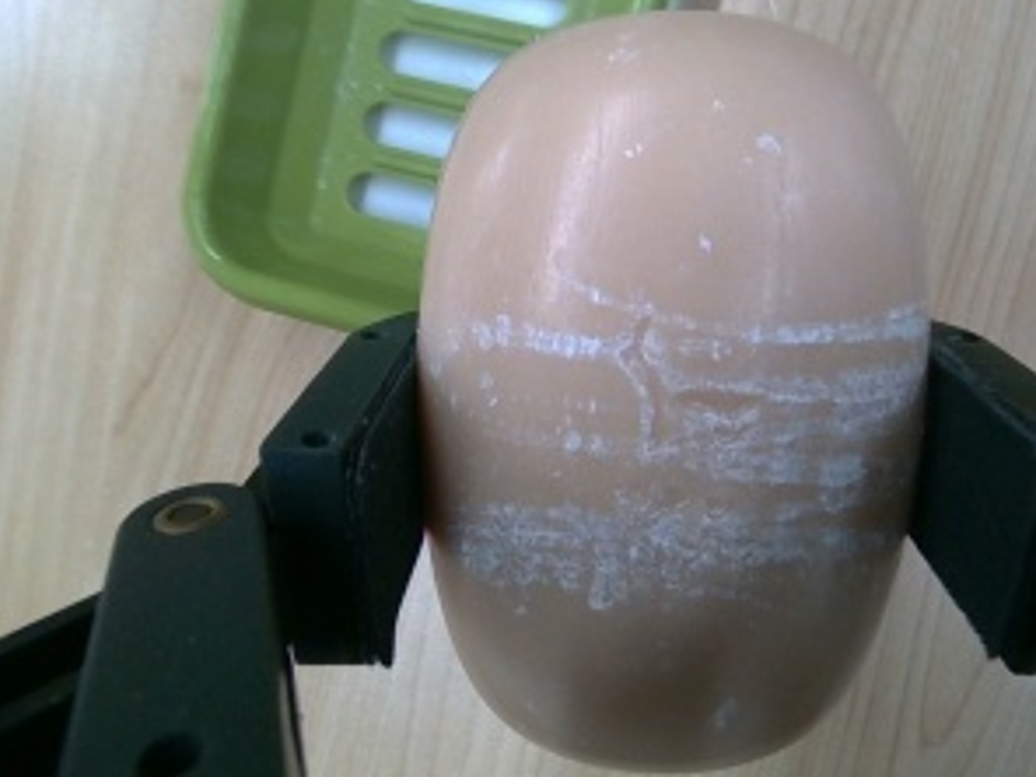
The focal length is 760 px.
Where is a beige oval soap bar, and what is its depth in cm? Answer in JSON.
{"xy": [677, 285], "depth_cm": 7.4}
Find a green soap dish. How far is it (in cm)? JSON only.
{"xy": [372, 26], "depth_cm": 17.9}
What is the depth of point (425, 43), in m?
0.18
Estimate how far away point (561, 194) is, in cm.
7.5
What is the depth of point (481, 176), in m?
0.08
